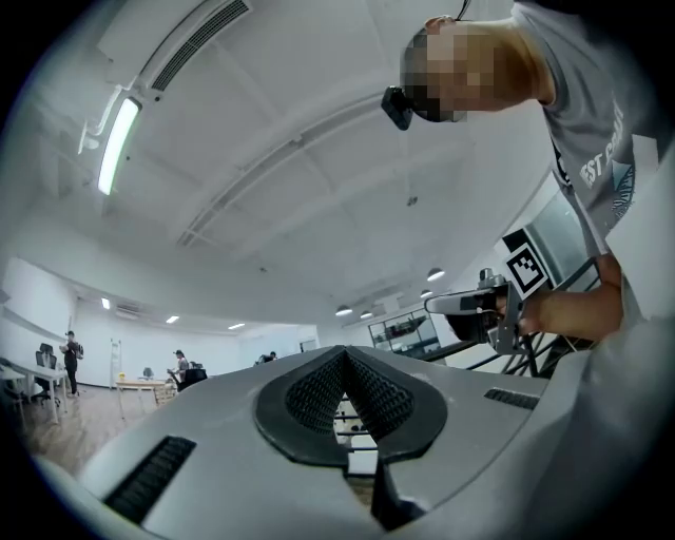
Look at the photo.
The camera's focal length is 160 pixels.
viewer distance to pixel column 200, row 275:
2763 mm.
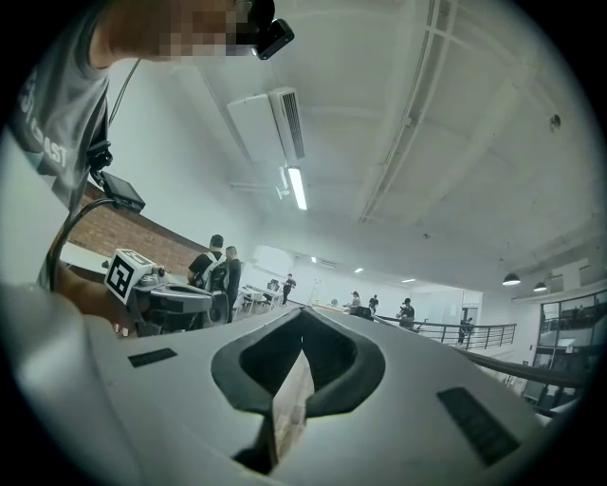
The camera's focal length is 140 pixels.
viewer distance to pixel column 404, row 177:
2389 mm.
